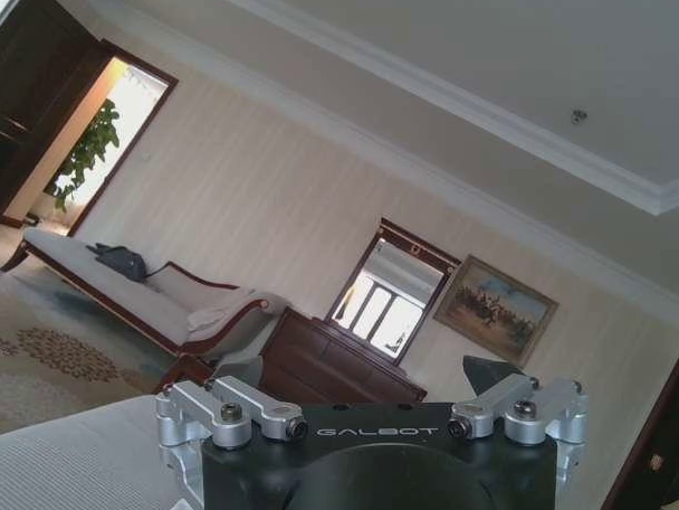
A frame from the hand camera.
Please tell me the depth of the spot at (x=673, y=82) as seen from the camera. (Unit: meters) About 1.897 m.
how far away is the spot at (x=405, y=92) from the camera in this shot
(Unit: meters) Roughly 2.888 m.
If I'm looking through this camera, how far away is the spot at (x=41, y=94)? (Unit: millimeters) Roughly 3968 mm.
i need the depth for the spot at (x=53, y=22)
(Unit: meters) Close to 3.798 m.
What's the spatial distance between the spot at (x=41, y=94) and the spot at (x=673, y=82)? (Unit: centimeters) roughly 465.7 cm
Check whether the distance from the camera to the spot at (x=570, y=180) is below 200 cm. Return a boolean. false
